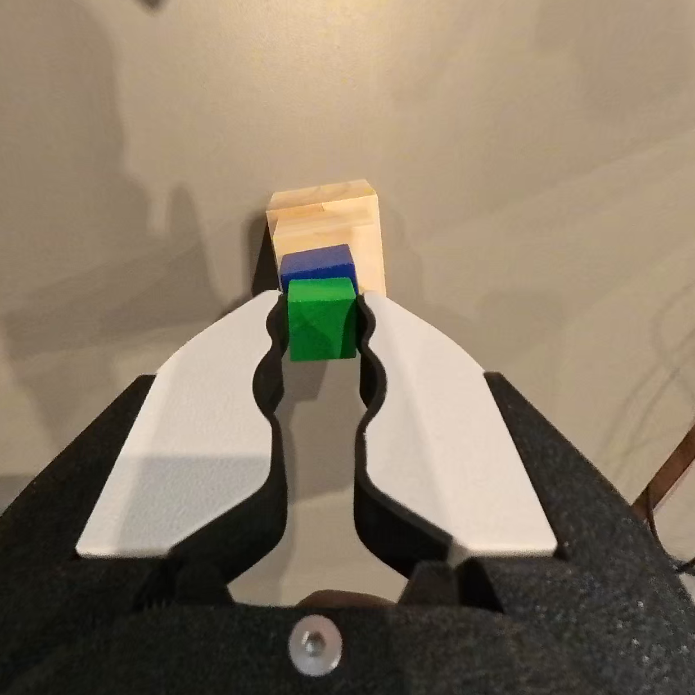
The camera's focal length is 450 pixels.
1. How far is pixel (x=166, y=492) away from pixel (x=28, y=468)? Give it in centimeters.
31.6 cm
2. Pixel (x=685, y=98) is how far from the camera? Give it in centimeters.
23.6 cm
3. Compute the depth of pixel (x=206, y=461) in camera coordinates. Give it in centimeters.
7.6 cm
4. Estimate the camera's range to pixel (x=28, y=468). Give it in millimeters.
311 mm
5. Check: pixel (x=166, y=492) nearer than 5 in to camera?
yes
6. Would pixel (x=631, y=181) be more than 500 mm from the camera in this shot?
no
